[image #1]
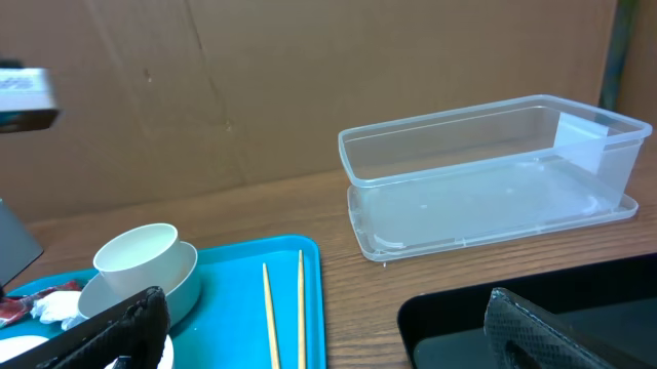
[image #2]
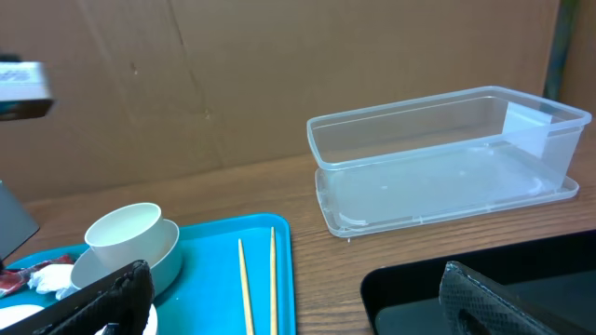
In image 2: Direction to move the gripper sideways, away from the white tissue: right.
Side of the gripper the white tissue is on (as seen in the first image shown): left
